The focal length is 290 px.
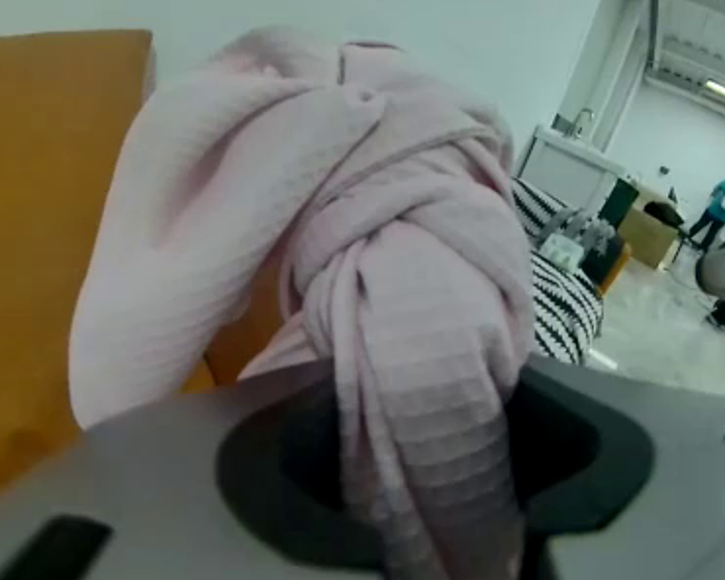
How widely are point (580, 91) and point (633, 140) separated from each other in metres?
2.58

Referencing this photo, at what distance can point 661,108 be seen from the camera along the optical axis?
2351 millimetres

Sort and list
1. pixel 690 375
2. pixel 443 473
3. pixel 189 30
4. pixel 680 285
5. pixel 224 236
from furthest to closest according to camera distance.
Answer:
pixel 680 285 → pixel 690 375 → pixel 189 30 → pixel 224 236 → pixel 443 473

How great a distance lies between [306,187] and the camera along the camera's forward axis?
0.338ft

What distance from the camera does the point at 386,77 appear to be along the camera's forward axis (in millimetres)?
105

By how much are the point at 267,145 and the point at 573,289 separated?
93.3cm

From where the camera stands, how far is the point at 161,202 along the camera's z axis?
0.12 m

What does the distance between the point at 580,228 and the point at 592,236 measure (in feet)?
0.17

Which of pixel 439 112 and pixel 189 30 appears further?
pixel 189 30

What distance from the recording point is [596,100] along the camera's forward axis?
6.074ft

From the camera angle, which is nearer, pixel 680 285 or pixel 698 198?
pixel 680 285

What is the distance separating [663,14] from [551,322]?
3.96 meters

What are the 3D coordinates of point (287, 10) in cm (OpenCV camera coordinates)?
(-15.1, -42.6, 34.5)

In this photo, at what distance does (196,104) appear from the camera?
0.367 feet

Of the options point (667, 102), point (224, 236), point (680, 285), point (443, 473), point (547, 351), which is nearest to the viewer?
point (443, 473)

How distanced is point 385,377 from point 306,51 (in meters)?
0.14

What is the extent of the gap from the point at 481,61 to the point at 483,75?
0.05 metres

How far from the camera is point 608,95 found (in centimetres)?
176.7

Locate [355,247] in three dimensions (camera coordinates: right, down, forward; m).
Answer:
(-0.002, -0.013, 0.097)

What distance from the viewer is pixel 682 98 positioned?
2053 millimetres

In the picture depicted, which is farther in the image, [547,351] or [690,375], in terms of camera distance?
[690,375]

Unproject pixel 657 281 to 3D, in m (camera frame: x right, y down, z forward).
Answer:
(2.437, 0.094, 1.770)

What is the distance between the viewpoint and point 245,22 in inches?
13.08
